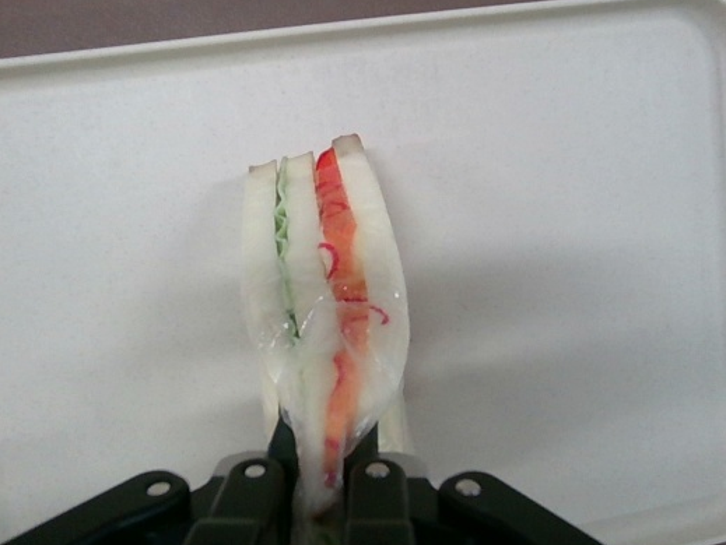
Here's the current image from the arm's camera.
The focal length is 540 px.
Of the cream tray at <593, 193> and the wrapped sandwich at <326, 303>, the more remote from the camera is the cream tray.
Between the spot at pixel <386, 542> and the spot at pixel <602, 154>, the one lying at greater depth is the spot at pixel <602, 154>.
Seen from the camera, the spot at pixel <428, 317> lies at a depth of 24.6 centimeters.
Between the spot at pixel <428, 317> and the wrapped sandwich at <326, 303>, the distance is 10.0 centimeters.
The camera is separated from the spot at pixel <695, 421> by 26.8 centimeters.
